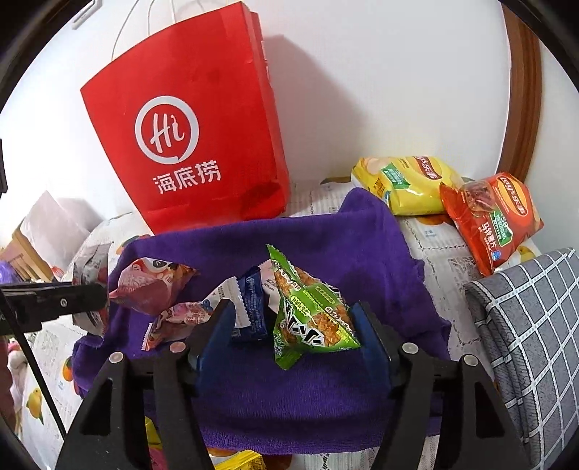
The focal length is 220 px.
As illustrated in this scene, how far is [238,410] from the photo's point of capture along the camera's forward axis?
0.427 ft

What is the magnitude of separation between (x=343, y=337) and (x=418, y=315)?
0.071 meters

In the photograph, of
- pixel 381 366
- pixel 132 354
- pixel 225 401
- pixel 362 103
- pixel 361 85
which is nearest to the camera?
pixel 381 366

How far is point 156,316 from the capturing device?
0.183 metres

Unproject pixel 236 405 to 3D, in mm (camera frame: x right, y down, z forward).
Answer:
(-43, 121, 133)

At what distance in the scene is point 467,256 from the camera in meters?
0.202

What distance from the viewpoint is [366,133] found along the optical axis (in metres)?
0.313

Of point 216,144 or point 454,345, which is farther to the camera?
point 216,144

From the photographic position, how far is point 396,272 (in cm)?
17.3

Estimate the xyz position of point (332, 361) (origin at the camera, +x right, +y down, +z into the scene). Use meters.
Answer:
(0.029, 0.088, 0.151)

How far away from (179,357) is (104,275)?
0.106 meters

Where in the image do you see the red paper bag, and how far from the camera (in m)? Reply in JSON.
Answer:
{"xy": [188, 145], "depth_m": 0.207}

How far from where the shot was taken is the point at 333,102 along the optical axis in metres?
0.279

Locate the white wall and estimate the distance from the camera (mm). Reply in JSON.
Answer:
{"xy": [380, 90], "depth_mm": 259}

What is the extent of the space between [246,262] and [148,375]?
0.177 metres

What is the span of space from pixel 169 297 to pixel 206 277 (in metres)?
0.051

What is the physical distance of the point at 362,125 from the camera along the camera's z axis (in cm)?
30.4

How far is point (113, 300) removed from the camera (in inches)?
5.96

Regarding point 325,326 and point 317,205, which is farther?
point 317,205
